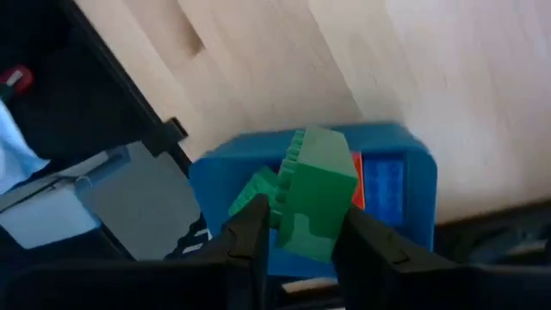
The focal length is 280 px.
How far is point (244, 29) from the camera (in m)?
0.228
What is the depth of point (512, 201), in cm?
23.3
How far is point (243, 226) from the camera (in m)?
0.075
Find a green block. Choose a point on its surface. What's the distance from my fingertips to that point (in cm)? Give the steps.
Where the fingertips would meet: at (303, 204), depth ≈ 10.9 cm
Green block: at (318, 175), depth ≈ 8.3 cm
Ahead = object depth − fingertip depth = 8.3 − 10.9 = -2.6 cm
Right of the fingertips ≈ 0.2 cm
Down from the fingertips ≈ -1.3 cm
Distance = √(ahead² + right² + down²) = √((-2.6)² + 0.2² + (-1.3)²) = 2.9 cm
